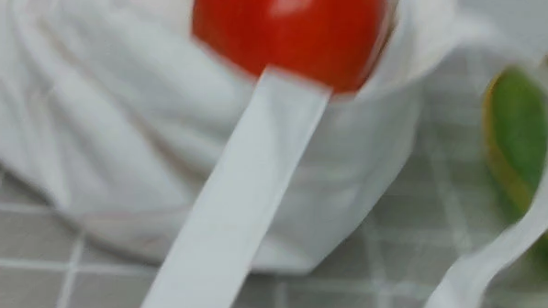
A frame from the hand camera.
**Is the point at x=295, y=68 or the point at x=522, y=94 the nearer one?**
The point at x=295, y=68.

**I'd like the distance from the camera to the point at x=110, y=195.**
12.7 inches.

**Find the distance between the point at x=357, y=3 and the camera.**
11.0 inches.

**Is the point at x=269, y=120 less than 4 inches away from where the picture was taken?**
No.

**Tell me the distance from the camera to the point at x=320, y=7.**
10.8 inches.

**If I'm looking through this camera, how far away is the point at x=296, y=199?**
11.7 inches.

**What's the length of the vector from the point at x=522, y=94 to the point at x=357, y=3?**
9.0 inches.

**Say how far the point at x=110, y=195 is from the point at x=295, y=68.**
3.8 inches.

